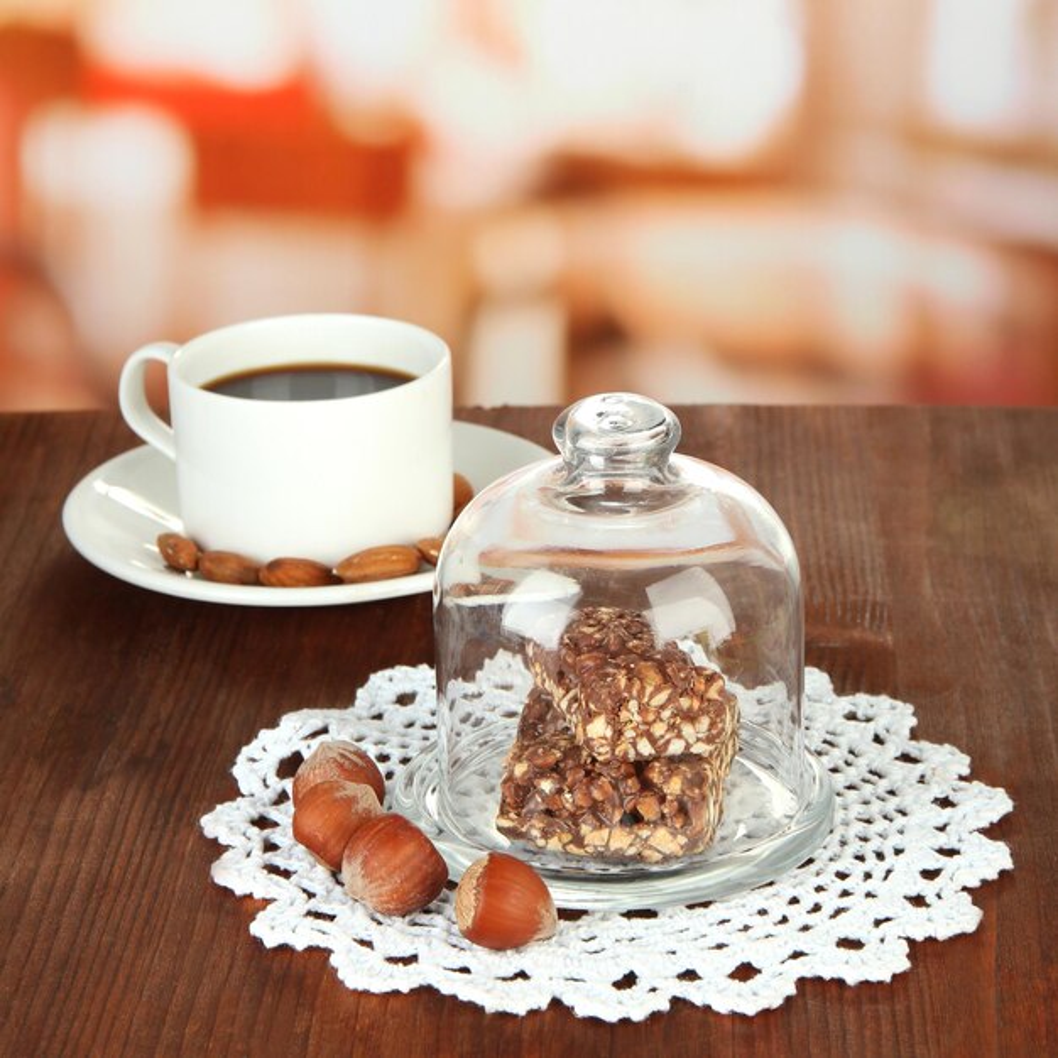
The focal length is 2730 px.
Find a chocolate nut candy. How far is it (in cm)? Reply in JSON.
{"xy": [609, 801], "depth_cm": 65.5}
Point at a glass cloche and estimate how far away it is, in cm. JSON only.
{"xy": [621, 673], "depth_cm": 66.2}
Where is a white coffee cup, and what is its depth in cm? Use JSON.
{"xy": [305, 443], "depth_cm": 82.6}
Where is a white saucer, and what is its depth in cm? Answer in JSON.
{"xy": [151, 511], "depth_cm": 89.0}
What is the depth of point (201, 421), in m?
0.832
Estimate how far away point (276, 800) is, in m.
0.707
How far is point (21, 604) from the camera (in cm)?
83.3
